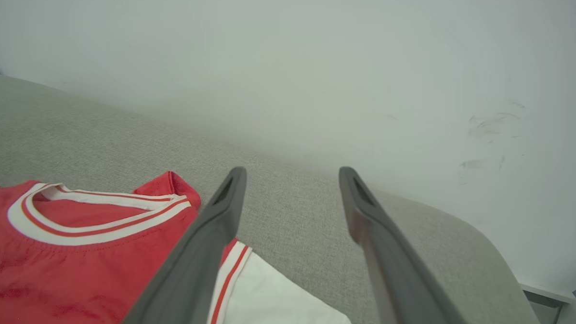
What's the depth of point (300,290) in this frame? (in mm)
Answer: Close to 216 mm.
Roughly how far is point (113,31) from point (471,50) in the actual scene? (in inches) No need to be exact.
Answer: 30 in or so.
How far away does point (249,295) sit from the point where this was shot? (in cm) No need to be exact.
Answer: That's 20 cm.
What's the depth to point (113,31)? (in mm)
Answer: 534 mm.
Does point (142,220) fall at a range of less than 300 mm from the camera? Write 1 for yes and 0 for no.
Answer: 1
